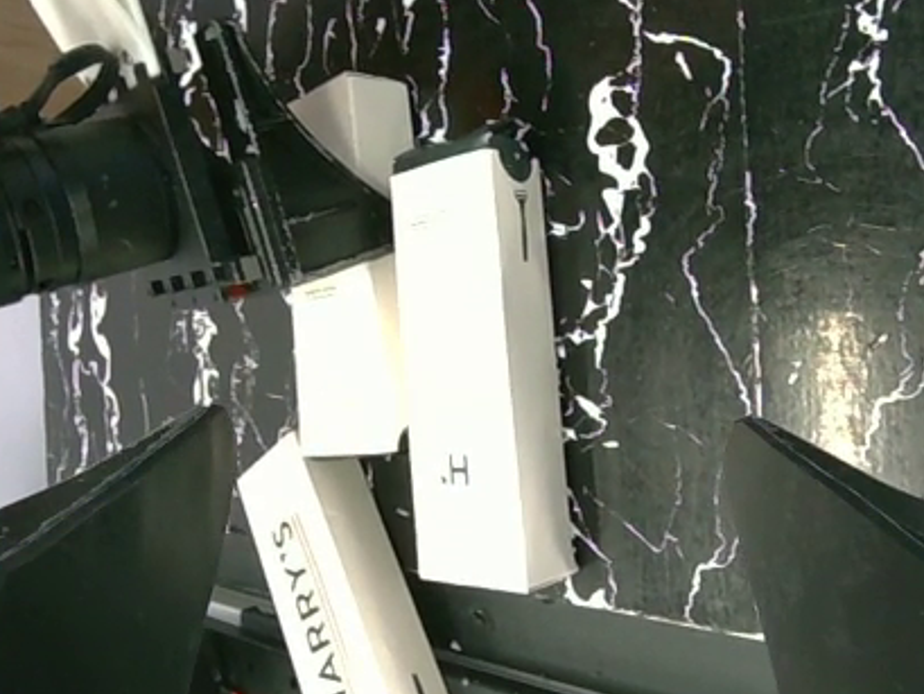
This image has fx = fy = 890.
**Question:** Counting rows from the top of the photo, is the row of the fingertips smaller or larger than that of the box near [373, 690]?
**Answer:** smaller

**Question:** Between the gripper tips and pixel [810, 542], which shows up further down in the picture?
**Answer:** pixel [810, 542]

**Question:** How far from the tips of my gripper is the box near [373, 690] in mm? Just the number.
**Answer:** 271

